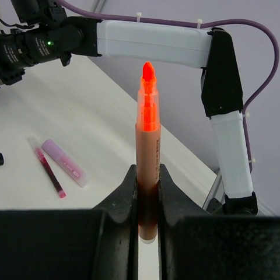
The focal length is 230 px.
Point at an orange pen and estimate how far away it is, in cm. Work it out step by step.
Pixel: (147, 146)
Edges: (136, 151), (160, 151)
Size in pixels = 160 - 136 = 24 px
Physical size: about 1.1 cm
Depth = focal length * physical size / size in pixels = 230 * 1.1 / 24 = 10.5 cm
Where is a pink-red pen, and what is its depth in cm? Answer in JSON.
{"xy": [49, 171], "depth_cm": 41.7}
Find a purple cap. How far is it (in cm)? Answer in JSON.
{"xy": [52, 150], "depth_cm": 44.5}
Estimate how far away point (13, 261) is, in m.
0.03
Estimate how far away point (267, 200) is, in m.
0.80
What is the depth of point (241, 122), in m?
0.39
